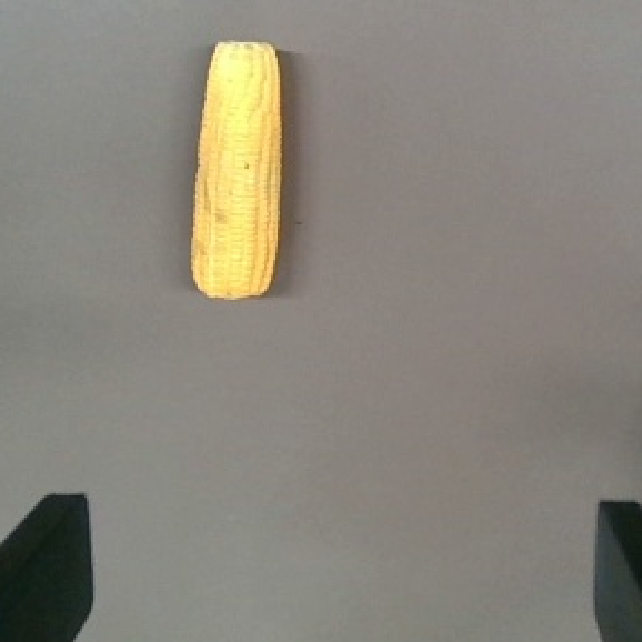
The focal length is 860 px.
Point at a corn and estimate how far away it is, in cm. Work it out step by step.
Pixel: (241, 203)
Edge pixels: (233, 299), (245, 42)
Span in the image = sqrt((245 - 233)**2 + (299 - 42)**2) = 257 px
Real span ~ 15.3 cm
Depth = focal length * real span / span in the image = 860 * 15.3 / 257 = 51.2 cm
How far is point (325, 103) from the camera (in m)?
0.536
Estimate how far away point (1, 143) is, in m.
0.546
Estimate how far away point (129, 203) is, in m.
0.551
